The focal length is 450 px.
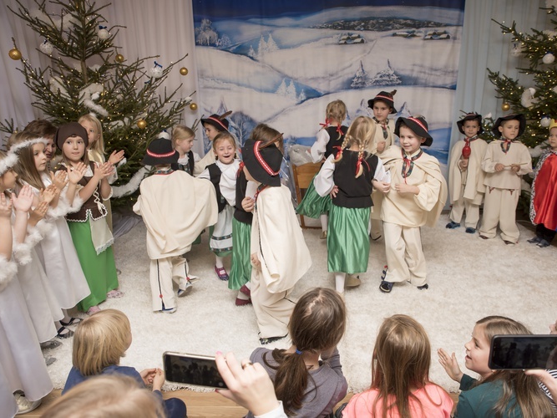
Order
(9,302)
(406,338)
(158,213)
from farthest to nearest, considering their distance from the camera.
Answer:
(158,213)
(9,302)
(406,338)

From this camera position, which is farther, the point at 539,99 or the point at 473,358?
the point at 539,99

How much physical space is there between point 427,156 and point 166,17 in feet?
13.0

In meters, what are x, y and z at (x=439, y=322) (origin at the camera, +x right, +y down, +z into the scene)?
(1.24, 0.87, 3.43)

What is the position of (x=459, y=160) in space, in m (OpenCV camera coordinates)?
(2.18, -0.58, 5.34)

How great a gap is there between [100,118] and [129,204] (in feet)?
4.15

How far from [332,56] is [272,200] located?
369 cm

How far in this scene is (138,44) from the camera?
5867mm

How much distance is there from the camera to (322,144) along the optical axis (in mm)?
4862

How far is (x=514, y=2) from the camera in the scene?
5674 millimetres

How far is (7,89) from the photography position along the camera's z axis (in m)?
4.90

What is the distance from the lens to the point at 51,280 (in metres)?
3.21

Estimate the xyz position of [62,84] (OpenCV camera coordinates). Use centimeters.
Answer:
(-228, -131, 481)

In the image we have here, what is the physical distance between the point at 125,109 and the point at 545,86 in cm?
475

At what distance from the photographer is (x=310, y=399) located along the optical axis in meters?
1.76

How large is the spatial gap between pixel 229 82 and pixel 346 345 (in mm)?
4143

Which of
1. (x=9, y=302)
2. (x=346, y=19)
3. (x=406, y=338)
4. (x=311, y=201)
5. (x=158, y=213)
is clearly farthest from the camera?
(x=346, y=19)

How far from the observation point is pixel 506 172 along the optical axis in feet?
15.8

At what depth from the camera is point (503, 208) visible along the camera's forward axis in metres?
4.94

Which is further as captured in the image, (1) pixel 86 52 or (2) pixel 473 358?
(1) pixel 86 52

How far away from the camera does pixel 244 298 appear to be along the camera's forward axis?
3745mm

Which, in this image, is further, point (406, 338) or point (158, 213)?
point (158, 213)

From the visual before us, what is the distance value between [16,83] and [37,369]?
3.62 metres
